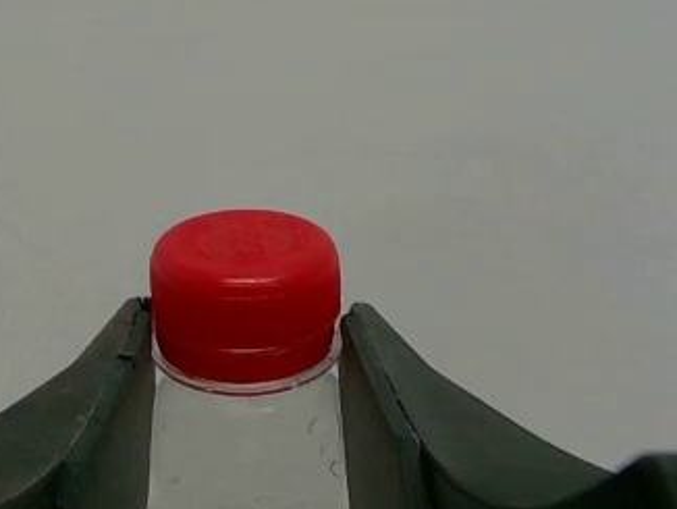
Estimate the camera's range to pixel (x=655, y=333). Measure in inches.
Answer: That's 13.7 inches.
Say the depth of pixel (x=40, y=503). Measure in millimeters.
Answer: 66 millimeters from the camera.
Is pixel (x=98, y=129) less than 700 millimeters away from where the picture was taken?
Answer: Yes.
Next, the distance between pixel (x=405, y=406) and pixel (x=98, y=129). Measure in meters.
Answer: That's roughly 0.331 meters.
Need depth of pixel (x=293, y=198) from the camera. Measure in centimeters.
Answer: The camera is 37.4 centimeters from pixel (x=293, y=198).
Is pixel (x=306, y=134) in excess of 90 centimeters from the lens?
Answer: No.
